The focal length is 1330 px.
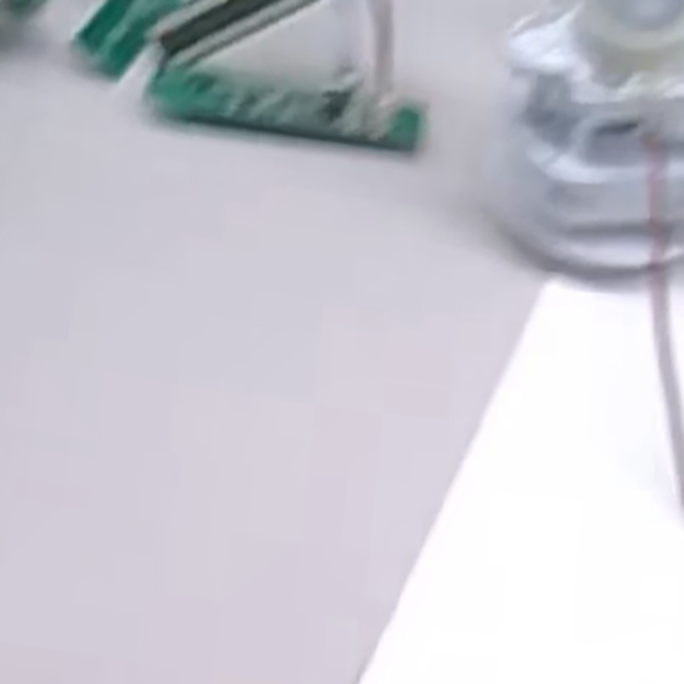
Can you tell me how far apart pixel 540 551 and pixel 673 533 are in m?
0.035

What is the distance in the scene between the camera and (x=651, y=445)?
0.343 metres

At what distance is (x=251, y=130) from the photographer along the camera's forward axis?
0.410 meters

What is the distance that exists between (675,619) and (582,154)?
0.126 metres

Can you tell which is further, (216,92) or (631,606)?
(216,92)

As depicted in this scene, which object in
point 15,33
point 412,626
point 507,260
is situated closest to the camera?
point 412,626

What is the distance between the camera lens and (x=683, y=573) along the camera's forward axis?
0.323m

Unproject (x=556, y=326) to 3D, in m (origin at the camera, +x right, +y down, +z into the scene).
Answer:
(0.060, -0.004, 0.368)

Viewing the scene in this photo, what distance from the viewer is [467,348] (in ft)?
1.204

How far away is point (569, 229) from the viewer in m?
0.367

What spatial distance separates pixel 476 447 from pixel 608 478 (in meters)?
0.035

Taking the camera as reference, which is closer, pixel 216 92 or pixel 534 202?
pixel 534 202

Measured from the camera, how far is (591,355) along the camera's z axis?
362 millimetres

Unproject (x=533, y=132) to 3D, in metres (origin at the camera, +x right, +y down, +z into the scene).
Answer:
(0.052, -0.057, 0.364)

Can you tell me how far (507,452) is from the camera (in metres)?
0.340

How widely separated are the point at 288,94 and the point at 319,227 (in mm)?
43

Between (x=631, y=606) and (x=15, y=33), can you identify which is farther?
(x=15, y=33)

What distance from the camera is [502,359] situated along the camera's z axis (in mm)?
363

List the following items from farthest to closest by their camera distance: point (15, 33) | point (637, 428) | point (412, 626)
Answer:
point (15, 33) > point (637, 428) > point (412, 626)

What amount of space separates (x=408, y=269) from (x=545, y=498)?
8.7 centimetres

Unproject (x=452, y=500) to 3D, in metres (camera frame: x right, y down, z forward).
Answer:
(0.028, 0.040, 0.332)

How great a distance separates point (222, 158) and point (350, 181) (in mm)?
40

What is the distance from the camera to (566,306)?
372 mm
